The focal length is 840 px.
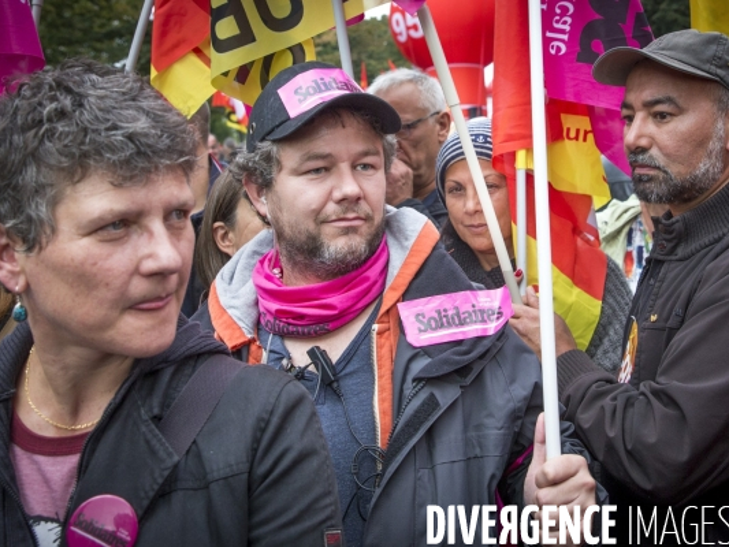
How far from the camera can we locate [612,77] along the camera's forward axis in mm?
2944

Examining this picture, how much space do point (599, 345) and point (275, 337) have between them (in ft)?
4.75

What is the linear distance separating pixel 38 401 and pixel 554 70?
220 cm

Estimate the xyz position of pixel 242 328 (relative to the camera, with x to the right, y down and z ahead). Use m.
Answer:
(-0.37, 0.17, 2.57)

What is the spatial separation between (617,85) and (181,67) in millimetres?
1862

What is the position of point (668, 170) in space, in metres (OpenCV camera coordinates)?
(0.98, -0.33, 2.71)

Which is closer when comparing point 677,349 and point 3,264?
point 3,264

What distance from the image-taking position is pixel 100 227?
1.57m

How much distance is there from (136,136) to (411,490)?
1.13m

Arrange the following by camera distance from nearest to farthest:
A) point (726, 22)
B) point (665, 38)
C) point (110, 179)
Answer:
point (110, 179) → point (665, 38) → point (726, 22)

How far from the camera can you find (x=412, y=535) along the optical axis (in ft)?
6.98

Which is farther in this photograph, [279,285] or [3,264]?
[279,285]

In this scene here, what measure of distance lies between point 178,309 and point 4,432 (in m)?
0.42

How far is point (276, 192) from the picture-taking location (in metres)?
2.60

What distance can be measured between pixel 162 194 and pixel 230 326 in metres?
1.00

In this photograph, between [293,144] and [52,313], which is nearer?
[52,313]

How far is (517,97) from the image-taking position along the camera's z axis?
9.86ft

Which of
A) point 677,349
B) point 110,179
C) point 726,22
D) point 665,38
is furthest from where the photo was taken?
point 726,22

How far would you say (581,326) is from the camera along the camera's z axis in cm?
334

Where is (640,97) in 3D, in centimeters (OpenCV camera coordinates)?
(92, -59, 280)

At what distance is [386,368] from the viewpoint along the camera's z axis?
7.74 ft

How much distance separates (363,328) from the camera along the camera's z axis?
2461 mm

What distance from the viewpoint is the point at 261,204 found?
9.06ft
